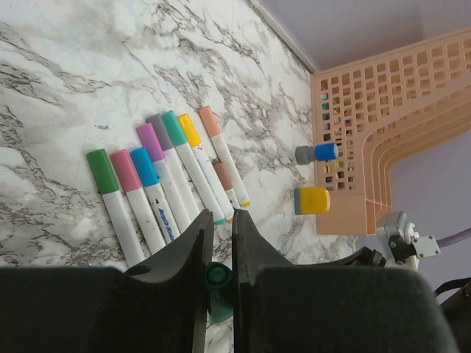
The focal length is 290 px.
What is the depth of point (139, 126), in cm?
22.8
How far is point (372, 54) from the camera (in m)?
0.59
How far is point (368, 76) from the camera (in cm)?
51.9
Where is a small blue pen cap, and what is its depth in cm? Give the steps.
Pixel: (140, 156)
Edge pixels: (136, 149), (151, 185)
Size in pixels = √((151 − 136)² + (185 − 149)²) = 39 px
True size ≈ 3.0 cm
Depth = focal length × true size ÷ size in pixels = 290 × 3.0 ÷ 39 = 22.3 cm
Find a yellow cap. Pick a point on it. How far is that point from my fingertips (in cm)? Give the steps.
Where the fingertips would meet: pixel (224, 216), depth ≈ 14.9 cm
Yellow cap: pixel (185, 121), depth ≈ 26.1 cm
Ahead = object depth − fingertip depth = 26.1 − 14.9 = 11.2 cm
Right of the fingertips ≈ -4.0 cm
Down from the fingertips ≈ -7.2 cm
Distance = √(ahead² + right² + down²) = √(11.2² + (-4.0)² + (-7.2)²) = 13.9 cm
